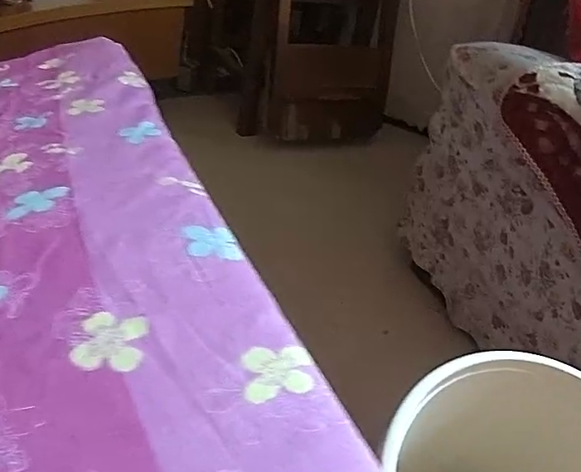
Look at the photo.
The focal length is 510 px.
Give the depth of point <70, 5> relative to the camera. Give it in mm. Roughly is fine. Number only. 1140
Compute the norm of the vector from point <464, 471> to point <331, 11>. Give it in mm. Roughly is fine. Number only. 1333
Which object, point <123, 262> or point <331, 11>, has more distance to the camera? point <331, 11>
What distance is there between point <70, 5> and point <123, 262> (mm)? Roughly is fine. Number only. 1174
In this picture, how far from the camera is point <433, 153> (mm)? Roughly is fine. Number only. 903
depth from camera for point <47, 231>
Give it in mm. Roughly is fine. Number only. 292
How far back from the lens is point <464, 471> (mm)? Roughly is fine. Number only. 435
